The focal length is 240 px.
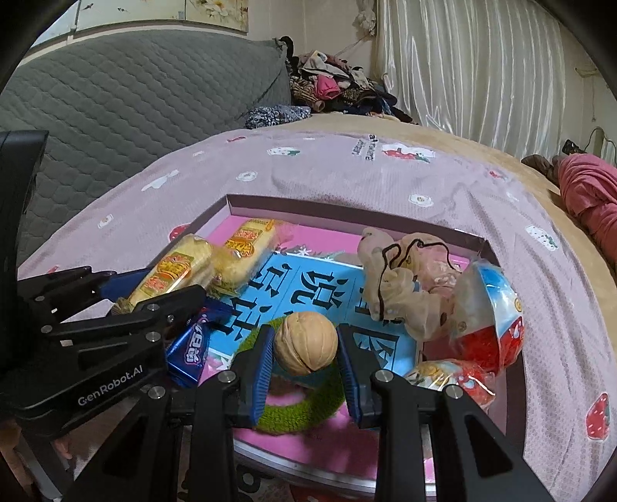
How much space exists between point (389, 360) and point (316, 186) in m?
0.249

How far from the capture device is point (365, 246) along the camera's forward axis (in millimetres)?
142

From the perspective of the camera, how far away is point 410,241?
15.4cm

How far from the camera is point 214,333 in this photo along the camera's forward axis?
16.5cm

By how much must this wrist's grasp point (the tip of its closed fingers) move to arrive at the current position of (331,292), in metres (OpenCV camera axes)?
(0.019, -0.018, 0.061)

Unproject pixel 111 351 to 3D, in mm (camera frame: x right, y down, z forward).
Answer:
(-77, 32, 66)

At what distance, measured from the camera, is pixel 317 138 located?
0.557 meters

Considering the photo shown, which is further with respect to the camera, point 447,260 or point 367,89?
point 367,89

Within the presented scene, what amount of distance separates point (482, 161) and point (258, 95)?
3.471ft

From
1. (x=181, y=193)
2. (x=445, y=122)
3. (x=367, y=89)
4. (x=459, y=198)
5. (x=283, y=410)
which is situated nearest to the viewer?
(x=283, y=410)

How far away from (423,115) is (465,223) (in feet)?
6.812

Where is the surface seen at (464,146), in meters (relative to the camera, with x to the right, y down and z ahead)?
(0.663, -0.516, 0.729)

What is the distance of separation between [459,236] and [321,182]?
20.5 centimetres

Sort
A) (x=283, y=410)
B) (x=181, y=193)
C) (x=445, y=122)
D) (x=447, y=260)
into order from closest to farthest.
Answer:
(x=283, y=410) → (x=447, y=260) → (x=181, y=193) → (x=445, y=122)

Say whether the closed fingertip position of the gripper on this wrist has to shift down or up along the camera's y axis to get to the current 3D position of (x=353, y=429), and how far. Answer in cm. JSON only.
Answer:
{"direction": "down", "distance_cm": 5.6}

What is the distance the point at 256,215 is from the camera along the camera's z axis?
0.272 meters

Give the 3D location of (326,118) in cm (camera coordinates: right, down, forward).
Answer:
(10.2, -76.6, 102.2)

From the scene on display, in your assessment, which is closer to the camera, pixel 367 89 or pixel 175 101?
pixel 175 101

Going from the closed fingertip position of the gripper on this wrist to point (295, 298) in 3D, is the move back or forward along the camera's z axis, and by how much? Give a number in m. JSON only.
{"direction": "forward", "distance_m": 0.058}

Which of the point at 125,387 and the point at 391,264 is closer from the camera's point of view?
the point at 125,387

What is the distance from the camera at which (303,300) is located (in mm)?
185

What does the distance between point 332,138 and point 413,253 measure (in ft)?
1.717

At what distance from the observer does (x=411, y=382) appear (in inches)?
3.69

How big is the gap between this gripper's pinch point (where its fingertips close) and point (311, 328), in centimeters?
2.7

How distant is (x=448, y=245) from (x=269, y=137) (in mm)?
557

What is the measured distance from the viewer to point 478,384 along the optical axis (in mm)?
79

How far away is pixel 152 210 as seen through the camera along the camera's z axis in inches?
12.22
